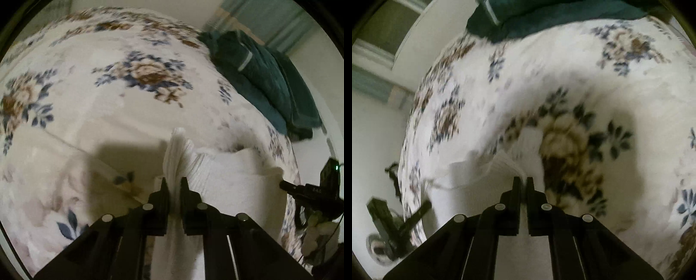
Relative to the camera, is point 459,76 nearer than point 478,73?
A: No
B: Yes
A
Please report the distance between the lens and point 510,60.
A: 25.3 cm
B: 2.9 cm
C: 12.3 cm
D: 6.0 cm
A
depth from camera for point 477,74
A: 14.5 cm
B: 30.1 cm
B
Based on this photo, what's the distance between point 477,74 and point 490,43?
A: 19.1 cm
B: 9.2 cm
C: 13.3 cm
D: 27.4 cm
C
How far are point 478,73 and point 510,60 from each other?
A: 10.1 cm
B: 16.7 cm
A
